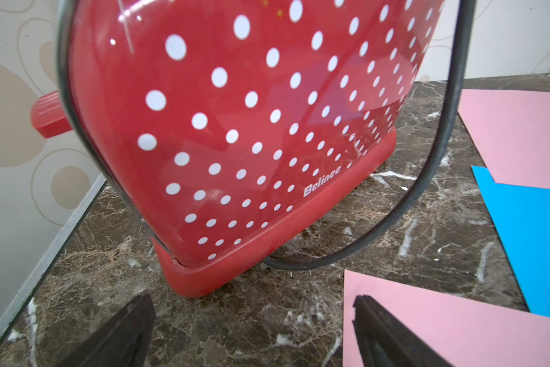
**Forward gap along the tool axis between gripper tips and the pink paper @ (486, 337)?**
about 2.1cm

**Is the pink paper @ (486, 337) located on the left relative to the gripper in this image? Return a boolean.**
false

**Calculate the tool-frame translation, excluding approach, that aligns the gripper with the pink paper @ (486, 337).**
right by 16.0cm; down by 6.2cm

